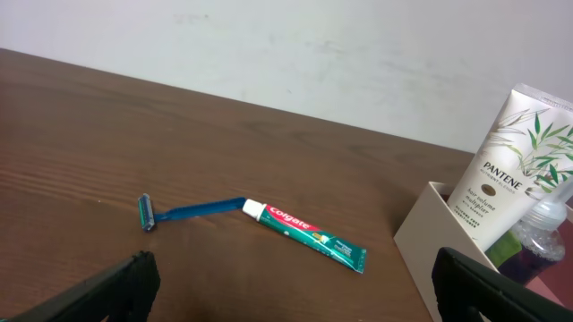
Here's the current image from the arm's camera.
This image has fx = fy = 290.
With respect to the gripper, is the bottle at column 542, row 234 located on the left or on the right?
Right

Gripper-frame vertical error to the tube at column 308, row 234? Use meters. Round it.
Down: 0.14 meters

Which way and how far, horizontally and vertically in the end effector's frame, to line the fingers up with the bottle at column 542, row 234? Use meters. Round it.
Right: 0.22 meters, down: 0.10 meters

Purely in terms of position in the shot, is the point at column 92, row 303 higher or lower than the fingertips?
Lower

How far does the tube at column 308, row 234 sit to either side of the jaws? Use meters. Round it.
Right: 0.02 meters

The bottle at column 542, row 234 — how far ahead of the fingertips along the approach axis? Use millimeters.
Roughly 130 millimeters

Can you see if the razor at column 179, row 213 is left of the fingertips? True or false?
True

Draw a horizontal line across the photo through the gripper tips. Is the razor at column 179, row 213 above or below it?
Above

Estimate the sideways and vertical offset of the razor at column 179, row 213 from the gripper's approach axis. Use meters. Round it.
Left: 0.12 meters, down: 0.12 meters

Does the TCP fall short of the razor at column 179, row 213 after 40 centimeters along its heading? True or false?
False

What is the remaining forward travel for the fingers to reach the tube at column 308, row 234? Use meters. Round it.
Roughly 0.18 meters

